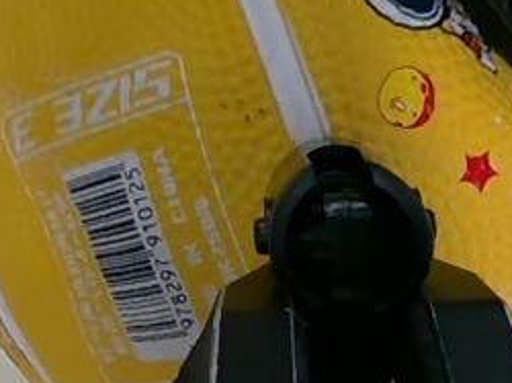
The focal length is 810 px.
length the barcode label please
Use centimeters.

2.8 centimetres

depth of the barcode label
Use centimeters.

10.6 centimetres

